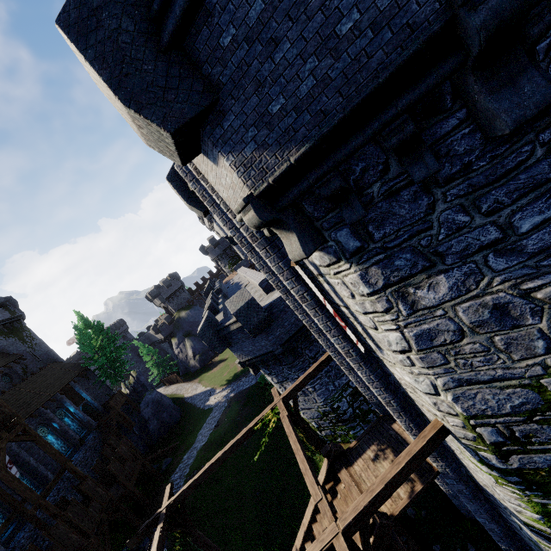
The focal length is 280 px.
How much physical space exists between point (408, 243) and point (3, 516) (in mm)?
31861

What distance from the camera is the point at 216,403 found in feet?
116

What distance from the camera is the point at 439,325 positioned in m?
4.77

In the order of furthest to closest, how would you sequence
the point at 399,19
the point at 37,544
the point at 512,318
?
1. the point at 37,544
2. the point at 512,318
3. the point at 399,19

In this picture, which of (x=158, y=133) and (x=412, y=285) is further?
(x=412, y=285)

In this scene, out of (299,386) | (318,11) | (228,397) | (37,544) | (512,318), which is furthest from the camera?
(228,397)

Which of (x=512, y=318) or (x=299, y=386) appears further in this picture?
(x=299, y=386)

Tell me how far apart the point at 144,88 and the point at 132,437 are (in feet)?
131

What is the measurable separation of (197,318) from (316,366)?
47217 mm

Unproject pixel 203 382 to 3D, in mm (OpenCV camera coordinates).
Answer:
(-11612, 17313, 44500)

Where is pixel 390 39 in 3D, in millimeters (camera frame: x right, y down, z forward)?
(1181, -2428, 2830)

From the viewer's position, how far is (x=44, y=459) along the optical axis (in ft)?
81.3

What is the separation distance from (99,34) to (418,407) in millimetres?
9738

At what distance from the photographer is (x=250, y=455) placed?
22375mm

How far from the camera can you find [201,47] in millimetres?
3561

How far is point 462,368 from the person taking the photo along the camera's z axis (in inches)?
197

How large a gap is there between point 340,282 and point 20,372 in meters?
43.0

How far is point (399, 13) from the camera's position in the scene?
107 inches

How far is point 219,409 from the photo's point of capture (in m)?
32.9

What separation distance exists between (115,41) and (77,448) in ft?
122

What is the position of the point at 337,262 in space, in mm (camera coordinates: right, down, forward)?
(1132, -242, 4996)

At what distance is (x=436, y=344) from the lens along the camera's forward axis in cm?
498

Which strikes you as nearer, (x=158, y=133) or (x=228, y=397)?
(x=158, y=133)
